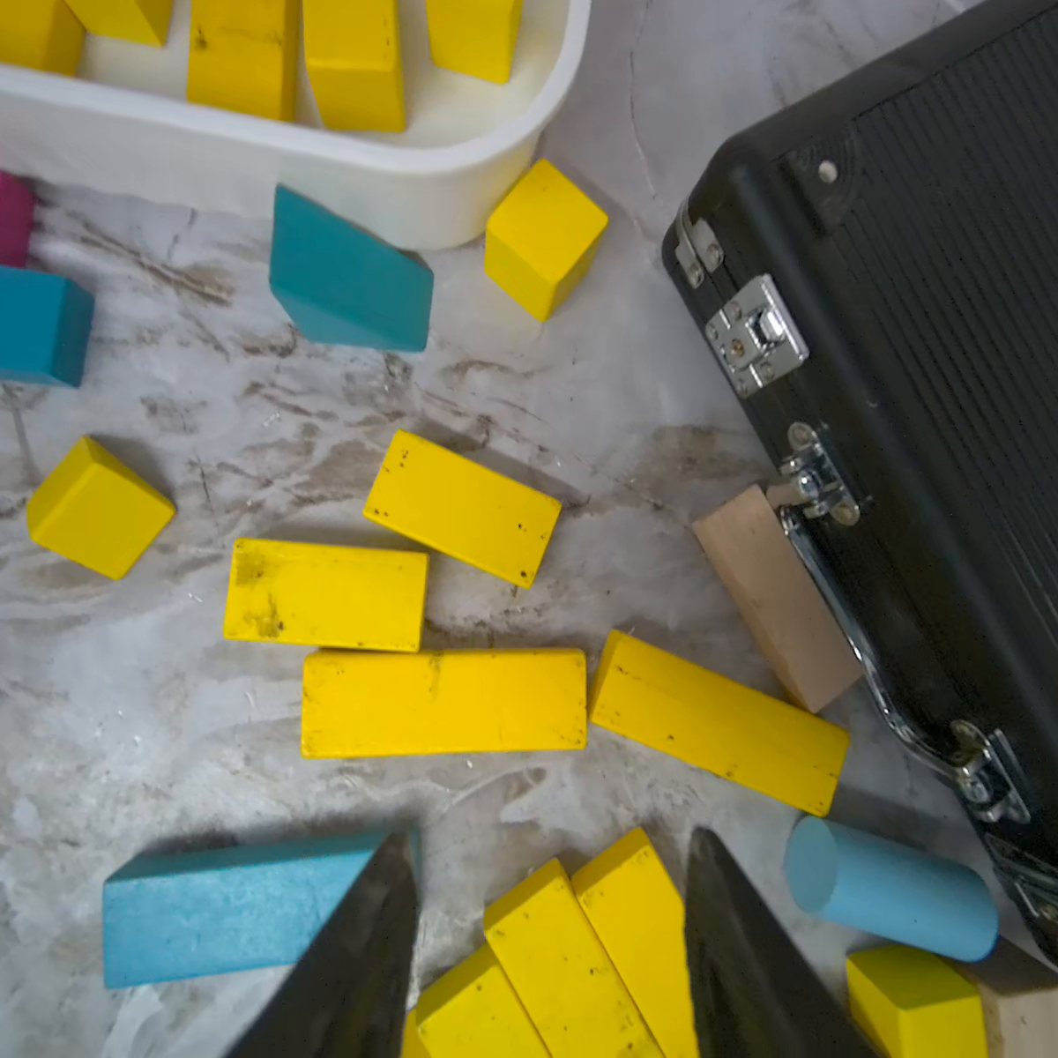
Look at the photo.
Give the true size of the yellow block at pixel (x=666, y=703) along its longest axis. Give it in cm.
9.3 centimetres
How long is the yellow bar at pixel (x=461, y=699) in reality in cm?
9.0 centimetres
